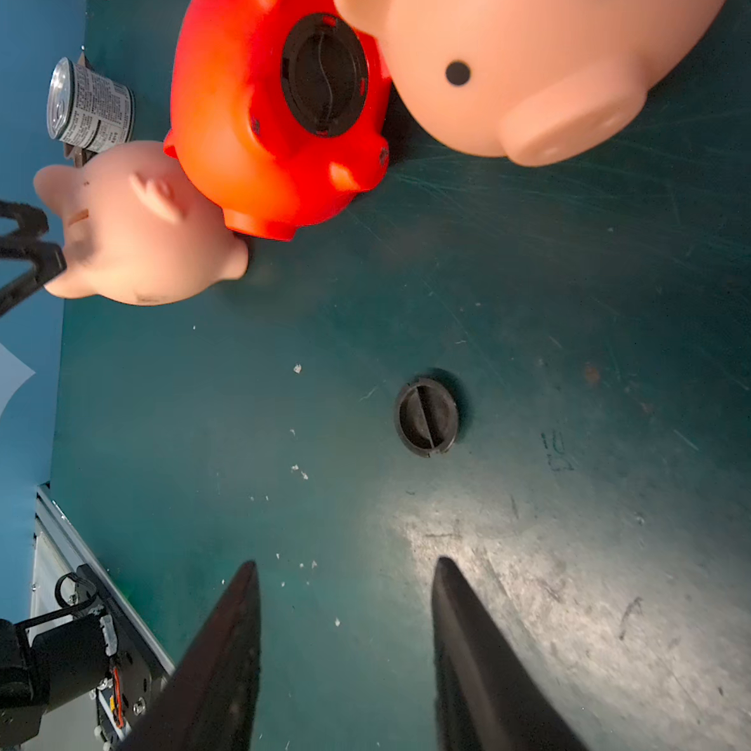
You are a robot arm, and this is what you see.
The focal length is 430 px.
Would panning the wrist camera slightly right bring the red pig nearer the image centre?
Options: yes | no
no
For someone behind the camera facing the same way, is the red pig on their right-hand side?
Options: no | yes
no
